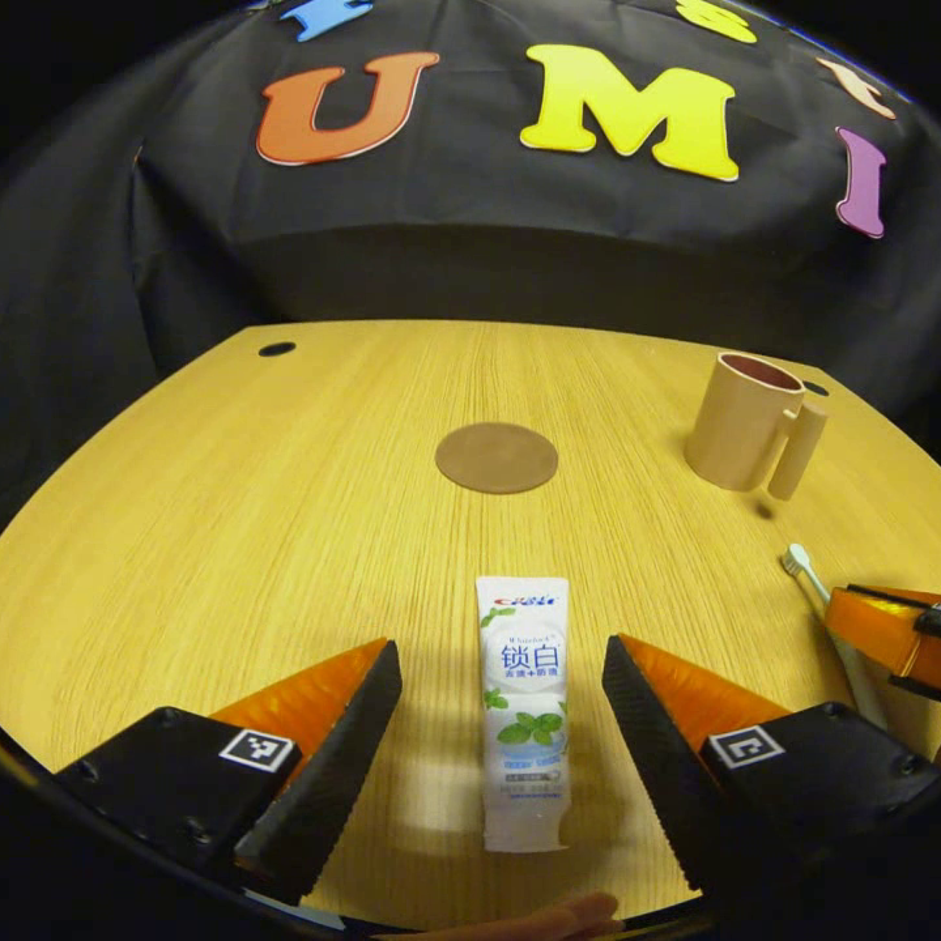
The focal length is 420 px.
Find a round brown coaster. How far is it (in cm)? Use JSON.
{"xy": [497, 459], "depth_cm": 30.5}
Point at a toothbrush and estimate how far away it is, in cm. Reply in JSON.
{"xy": [809, 582], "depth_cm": 21.6}
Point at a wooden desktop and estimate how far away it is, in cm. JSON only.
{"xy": [263, 523], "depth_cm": 23.2}
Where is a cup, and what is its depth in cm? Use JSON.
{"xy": [745, 421], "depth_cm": 25.4}
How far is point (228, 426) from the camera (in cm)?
32.2
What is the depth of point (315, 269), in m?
0.51
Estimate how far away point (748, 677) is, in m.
0.16
